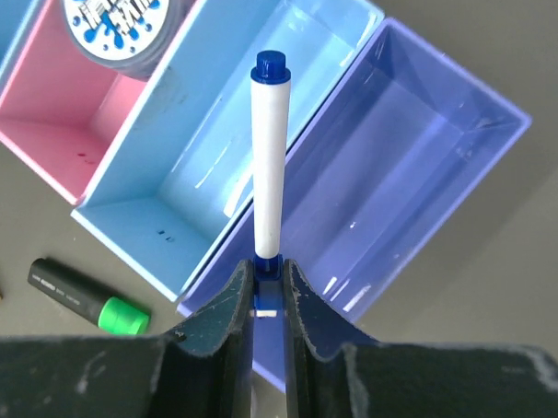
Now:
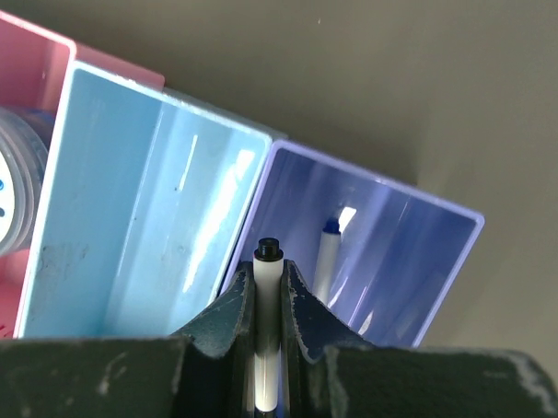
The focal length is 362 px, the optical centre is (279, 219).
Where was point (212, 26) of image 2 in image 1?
out of view
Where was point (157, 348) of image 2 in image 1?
on the gripper
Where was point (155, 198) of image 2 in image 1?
[242, 85]
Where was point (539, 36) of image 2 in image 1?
out of view
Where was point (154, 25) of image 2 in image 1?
out of view
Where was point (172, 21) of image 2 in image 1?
out of view
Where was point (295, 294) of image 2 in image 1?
on the gripper
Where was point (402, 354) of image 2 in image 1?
on the gripper
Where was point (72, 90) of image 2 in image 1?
out of view
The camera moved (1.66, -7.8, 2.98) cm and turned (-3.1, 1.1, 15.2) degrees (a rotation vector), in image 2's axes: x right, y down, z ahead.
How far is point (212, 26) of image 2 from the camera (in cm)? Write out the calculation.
In image 1: out of view, so can't triangulate
Depth by eye ~ 17.9 cm
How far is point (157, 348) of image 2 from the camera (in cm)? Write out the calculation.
In image 1: it moves with the camera, so can't triangulate
Depth by eye ~ 3.4 cm
